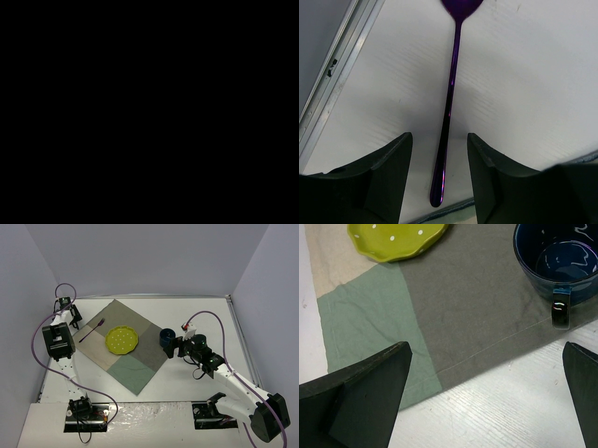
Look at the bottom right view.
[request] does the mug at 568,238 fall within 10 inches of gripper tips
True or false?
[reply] True.
